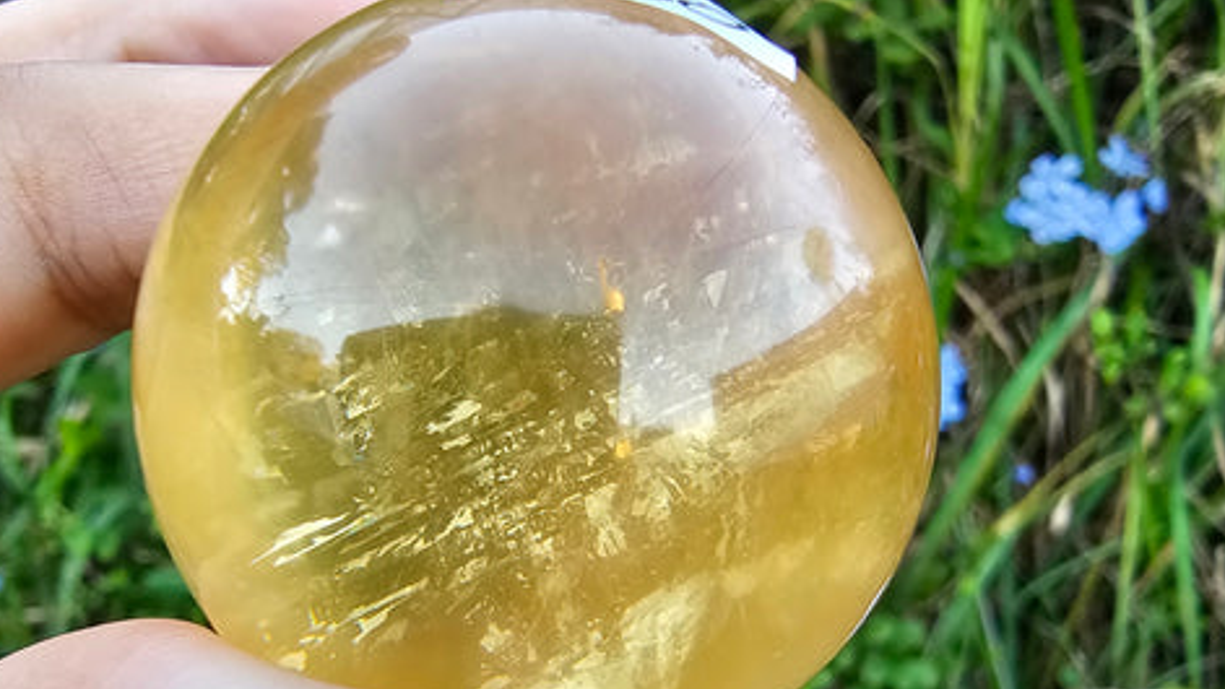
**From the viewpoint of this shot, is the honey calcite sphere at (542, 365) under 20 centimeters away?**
yep

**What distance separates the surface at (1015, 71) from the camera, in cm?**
19.0 centimeters

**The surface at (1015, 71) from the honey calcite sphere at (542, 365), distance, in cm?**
9.0 centimeters

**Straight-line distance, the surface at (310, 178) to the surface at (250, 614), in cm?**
2.4 centimeters

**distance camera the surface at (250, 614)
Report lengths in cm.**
12.1 centimeters

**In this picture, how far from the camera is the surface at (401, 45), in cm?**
12.2 centimeters

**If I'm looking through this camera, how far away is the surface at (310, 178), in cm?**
11.8 centimeters

